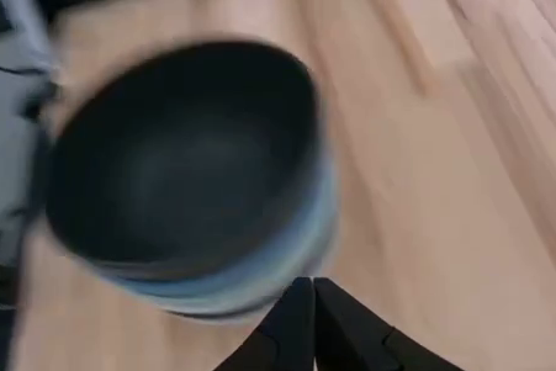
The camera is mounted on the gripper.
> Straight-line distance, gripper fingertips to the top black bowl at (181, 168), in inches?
5.8 inches
